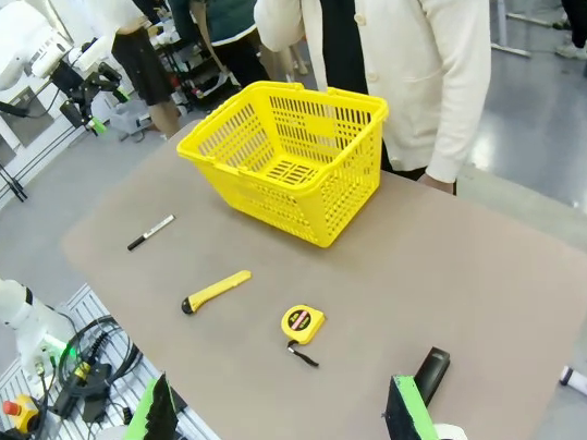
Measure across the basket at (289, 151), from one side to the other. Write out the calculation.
Real span ≈ 27.8 cm
Edge pixels: (254, 217), (312, 91)
Span in the image = √((312 - 254)² + (217 - 91)²) = 139 px
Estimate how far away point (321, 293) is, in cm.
66.7
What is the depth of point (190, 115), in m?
3.265
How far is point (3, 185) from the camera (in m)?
3.639
